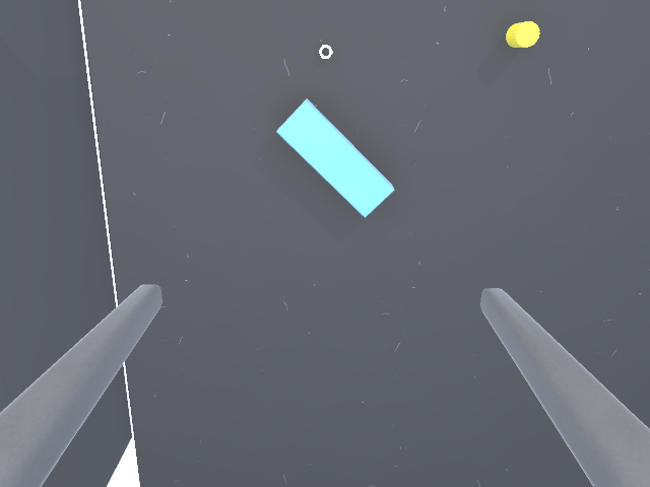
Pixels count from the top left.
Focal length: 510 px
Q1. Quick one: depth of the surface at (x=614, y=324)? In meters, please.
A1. Around 0.485 m.

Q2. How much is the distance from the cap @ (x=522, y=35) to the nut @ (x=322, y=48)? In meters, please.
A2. Looks like 0.150 m.

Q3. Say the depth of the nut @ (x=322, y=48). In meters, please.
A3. I'd estimate 0.397 m.

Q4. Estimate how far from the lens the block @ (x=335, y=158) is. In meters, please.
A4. 0.411 m from the camera.

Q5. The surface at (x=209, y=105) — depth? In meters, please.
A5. The depth is 0.418 m.

